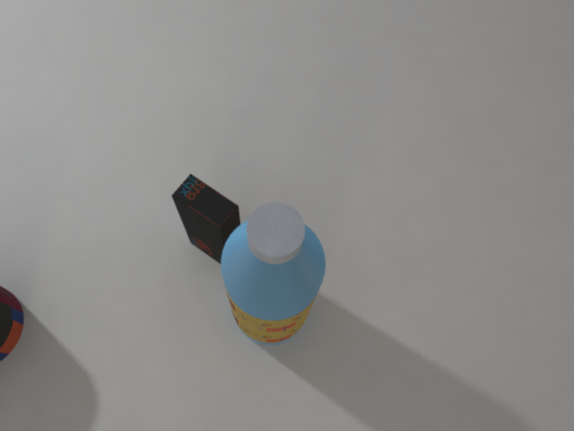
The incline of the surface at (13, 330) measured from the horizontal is 88 deg.
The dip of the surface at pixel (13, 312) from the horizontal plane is 88 deg.
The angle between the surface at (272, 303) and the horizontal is 63 deg.
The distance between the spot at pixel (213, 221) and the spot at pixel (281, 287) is 0.09 m.
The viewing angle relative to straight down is 22 deg.
